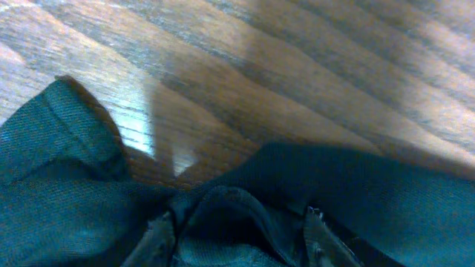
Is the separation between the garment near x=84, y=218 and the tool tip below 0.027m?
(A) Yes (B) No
B
